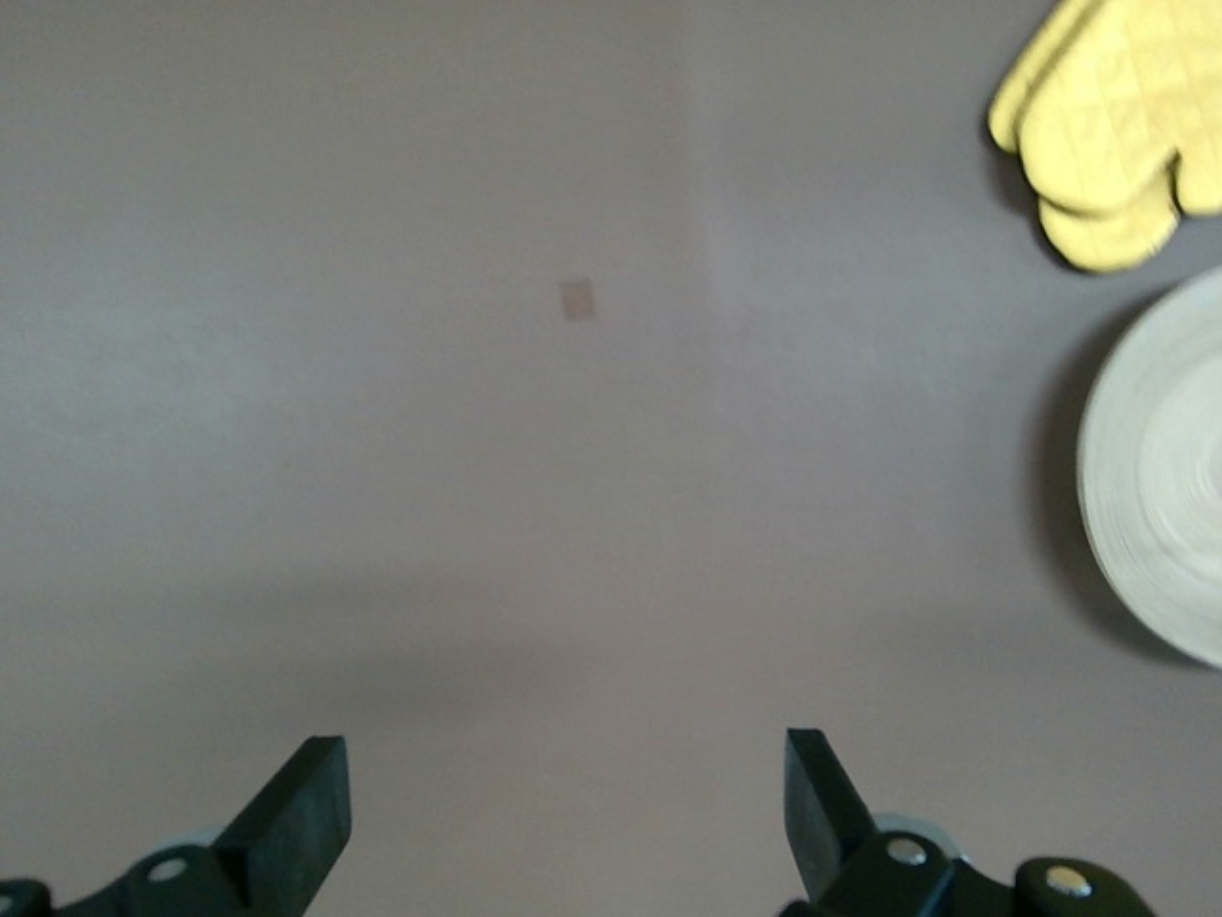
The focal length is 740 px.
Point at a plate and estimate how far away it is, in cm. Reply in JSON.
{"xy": [1152, 421], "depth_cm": 54.3}
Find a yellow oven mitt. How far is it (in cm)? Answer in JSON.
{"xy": [1110, 104], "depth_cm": 52.4}
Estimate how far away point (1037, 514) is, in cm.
56.8
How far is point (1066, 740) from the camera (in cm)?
57.5
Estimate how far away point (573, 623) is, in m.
0.57
